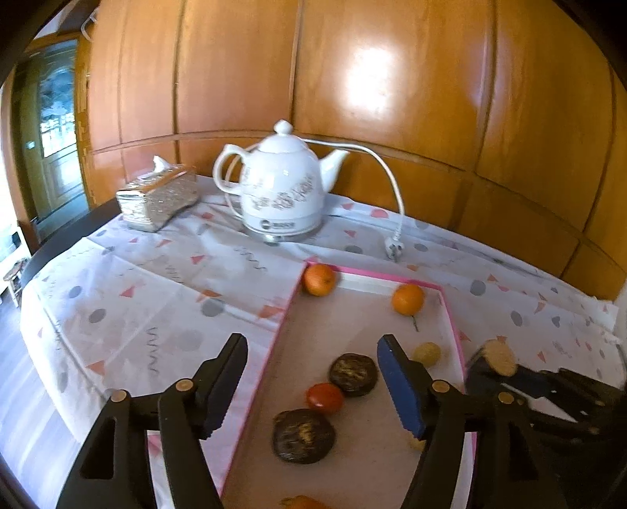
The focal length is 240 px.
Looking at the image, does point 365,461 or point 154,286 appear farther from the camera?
point 154,286

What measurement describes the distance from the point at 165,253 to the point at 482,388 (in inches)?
18.01

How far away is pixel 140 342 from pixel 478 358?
13.12 inches

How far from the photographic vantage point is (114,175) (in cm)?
73.5

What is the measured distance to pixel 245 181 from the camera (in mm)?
366

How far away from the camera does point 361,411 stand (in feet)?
0.607

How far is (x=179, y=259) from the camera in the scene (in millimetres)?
349

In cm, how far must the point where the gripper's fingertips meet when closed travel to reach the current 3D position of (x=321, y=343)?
12.1

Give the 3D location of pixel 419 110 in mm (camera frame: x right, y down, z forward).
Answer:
(207, -311, 348)

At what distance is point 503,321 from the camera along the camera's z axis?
0.291 m

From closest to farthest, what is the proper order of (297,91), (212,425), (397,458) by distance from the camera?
1. (212,425)
2. (397,458)
3. (297,91)

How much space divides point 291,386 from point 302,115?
0.495 meters

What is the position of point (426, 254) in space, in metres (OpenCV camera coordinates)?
(0.215, -0.034, 0.411)

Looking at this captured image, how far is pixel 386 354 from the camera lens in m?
0.096

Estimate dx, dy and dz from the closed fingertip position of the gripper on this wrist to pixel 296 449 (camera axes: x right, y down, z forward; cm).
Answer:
(-1.0, 9.1, 0.7)

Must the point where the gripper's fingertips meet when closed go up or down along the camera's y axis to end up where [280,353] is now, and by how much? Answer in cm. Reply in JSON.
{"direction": "down", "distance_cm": 4.6}

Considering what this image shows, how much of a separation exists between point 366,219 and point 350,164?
0.122 metres

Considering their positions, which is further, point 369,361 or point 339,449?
point 369,361

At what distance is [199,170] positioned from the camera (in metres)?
0.600

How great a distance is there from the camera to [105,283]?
285 millimetres

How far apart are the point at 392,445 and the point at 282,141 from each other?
1.381 feet

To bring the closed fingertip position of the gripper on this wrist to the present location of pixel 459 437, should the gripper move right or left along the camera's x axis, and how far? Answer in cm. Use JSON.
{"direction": "right", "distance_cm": 4.2}

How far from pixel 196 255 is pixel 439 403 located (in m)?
0.381

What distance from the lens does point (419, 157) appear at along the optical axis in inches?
16.06

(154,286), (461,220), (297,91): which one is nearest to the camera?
(154,286)

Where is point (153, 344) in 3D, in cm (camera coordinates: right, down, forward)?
(-17.8, 8.1, 22.0)

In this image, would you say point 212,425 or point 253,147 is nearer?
point 212,425
